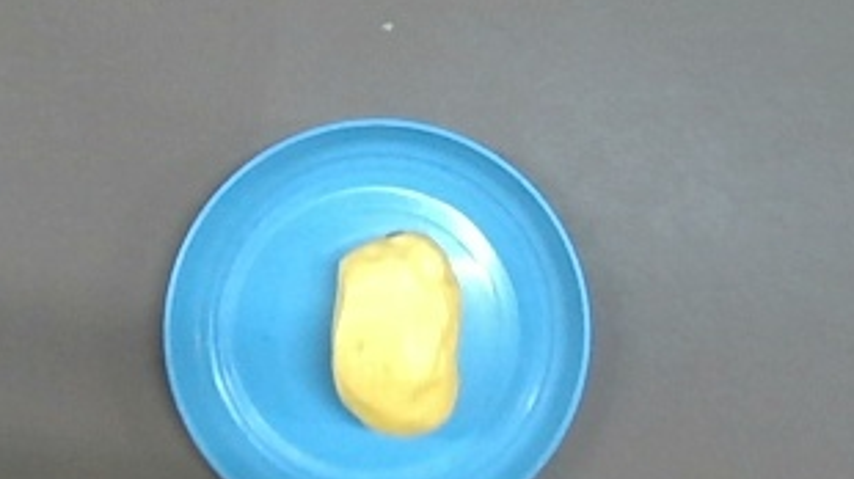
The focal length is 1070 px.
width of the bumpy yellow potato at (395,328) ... 5 cm
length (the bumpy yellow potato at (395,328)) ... 9 cm
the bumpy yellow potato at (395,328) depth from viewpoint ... 46 cm
